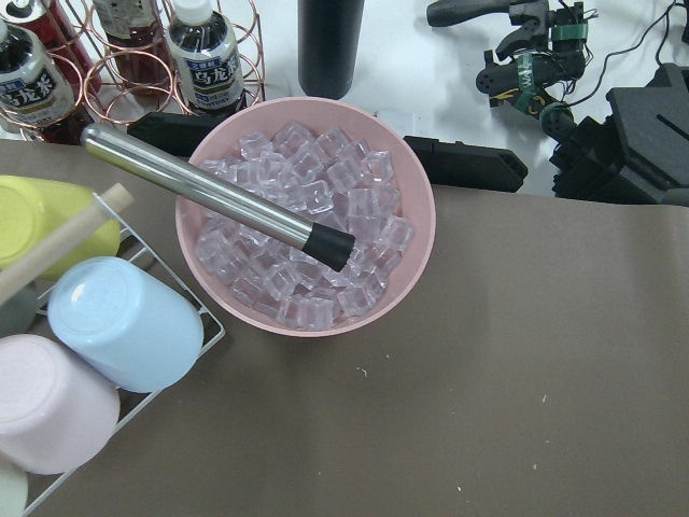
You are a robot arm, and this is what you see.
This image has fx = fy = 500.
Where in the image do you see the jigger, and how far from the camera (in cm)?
not in the image

